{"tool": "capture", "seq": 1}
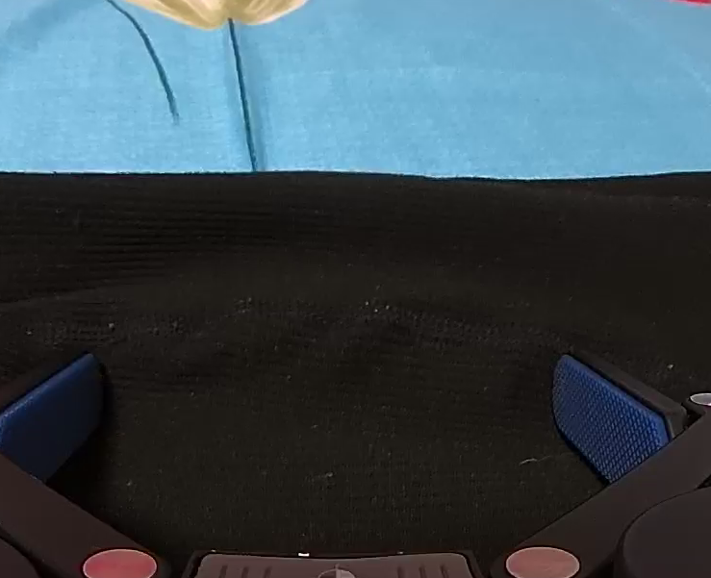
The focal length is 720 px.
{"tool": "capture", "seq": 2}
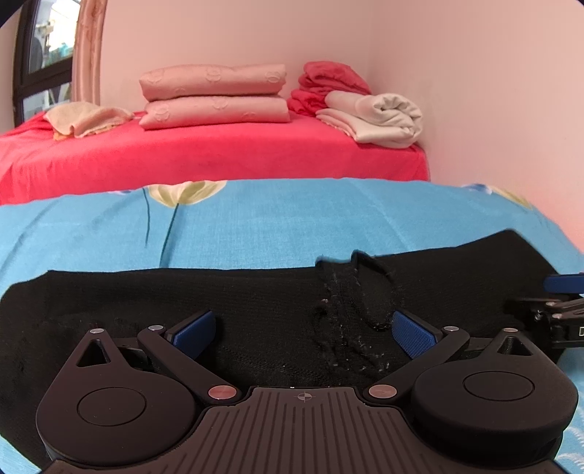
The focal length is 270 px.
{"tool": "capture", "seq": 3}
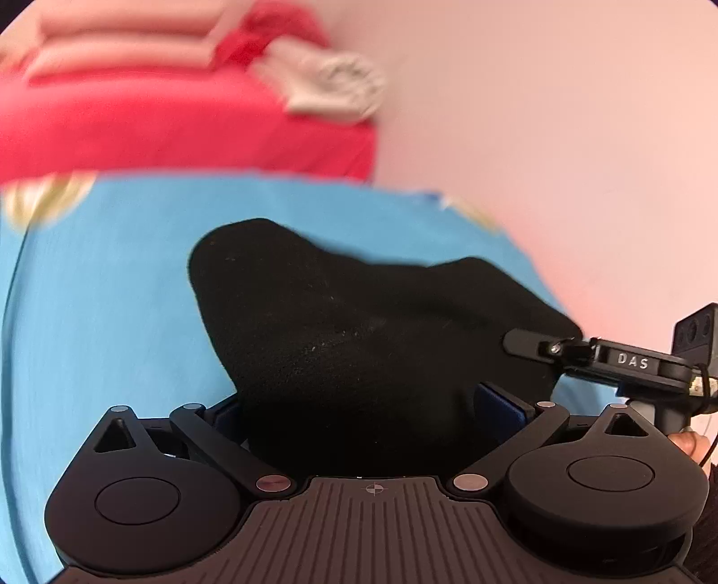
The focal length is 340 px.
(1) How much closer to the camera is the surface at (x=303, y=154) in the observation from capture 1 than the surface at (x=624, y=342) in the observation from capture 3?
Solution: 252 mm.
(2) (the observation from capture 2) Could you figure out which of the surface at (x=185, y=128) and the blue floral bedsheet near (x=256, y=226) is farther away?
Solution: The surface at (x=185, y=128).
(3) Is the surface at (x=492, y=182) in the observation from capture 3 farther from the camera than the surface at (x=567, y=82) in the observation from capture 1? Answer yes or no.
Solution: Yes.
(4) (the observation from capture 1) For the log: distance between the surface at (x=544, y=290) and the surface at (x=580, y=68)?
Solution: 168 mm.
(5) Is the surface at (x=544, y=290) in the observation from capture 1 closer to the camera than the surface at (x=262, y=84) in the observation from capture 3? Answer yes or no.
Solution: Yes.
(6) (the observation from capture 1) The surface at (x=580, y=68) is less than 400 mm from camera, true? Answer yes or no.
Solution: Yes.
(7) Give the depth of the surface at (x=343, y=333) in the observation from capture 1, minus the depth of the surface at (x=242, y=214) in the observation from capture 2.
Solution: -112 mm.
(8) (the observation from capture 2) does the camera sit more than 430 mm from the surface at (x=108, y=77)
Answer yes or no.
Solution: Yes.
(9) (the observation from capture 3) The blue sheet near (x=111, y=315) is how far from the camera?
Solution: 164 mm.
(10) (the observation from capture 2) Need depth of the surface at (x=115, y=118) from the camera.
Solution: 822 mm.
